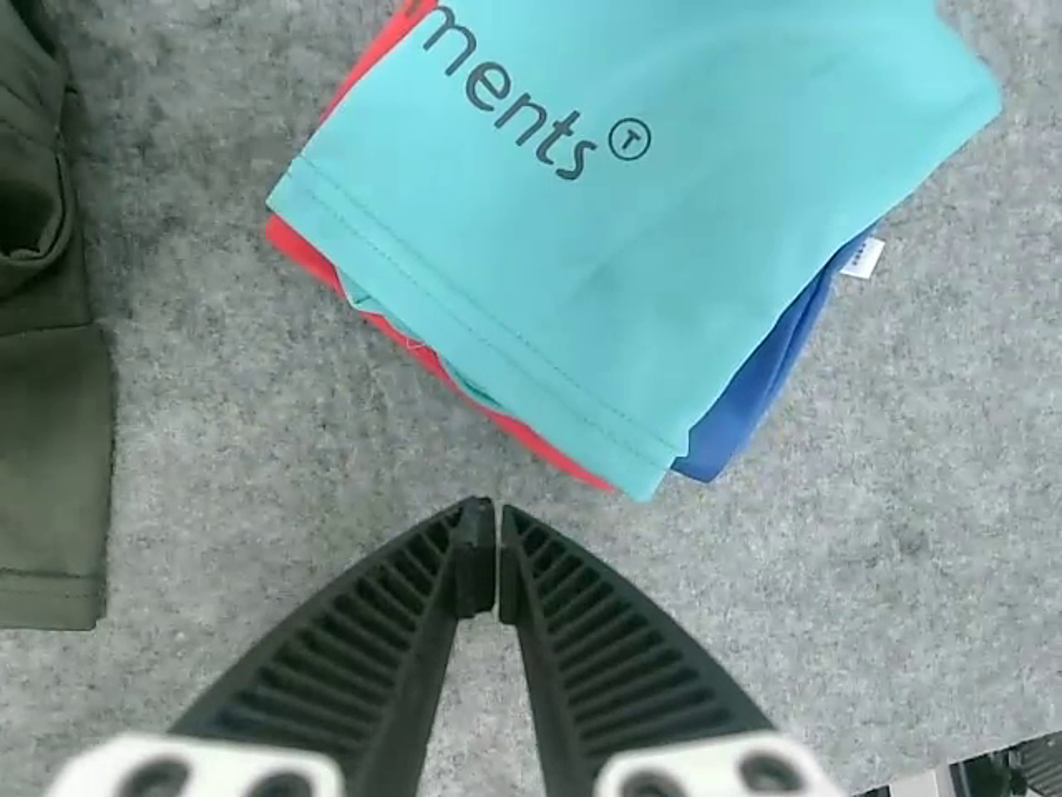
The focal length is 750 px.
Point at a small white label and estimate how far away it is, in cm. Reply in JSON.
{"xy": [860, 266], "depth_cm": 25.2}
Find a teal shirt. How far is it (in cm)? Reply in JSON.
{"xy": [588, 195], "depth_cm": 20.7}
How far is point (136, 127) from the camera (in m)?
0.242
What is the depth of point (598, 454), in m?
0.200
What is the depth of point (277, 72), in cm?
24.8
